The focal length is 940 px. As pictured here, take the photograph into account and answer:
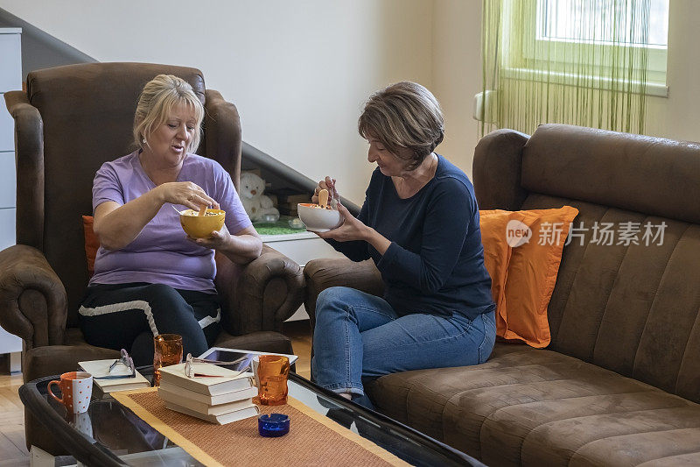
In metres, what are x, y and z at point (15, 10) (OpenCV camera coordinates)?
(-1.32, -0.88, 3.71)

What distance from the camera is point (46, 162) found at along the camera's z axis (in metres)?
2.96

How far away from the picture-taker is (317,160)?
4.40 metres

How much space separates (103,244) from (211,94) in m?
0.80

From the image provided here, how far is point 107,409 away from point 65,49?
7.39 ft

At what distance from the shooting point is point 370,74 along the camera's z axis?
4.47 metres

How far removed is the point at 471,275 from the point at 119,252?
1.02 meters

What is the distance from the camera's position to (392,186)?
265 cm

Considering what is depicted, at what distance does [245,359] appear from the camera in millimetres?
2115

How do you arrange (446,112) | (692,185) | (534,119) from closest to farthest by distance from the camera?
(692,185), (534,119), (446,112)

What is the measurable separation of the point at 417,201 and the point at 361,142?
1.99 metres

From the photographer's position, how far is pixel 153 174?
2838 millimetres

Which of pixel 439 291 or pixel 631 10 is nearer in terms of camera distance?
pixel 439 291

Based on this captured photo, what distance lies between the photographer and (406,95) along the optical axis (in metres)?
2.46

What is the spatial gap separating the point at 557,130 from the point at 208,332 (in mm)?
1208

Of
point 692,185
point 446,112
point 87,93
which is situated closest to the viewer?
point 692,185

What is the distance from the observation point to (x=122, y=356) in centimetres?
215

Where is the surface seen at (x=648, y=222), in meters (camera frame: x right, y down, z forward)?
(0.81, -0.03, 2.54)

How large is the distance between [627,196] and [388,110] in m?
0.72

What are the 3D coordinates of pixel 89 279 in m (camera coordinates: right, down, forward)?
(-0.81, 0.14, 2.94)

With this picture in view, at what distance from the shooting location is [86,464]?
5.64ft

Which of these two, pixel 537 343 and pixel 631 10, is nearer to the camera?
pixel 537 343

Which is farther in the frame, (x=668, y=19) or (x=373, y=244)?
(x=668, y=19)
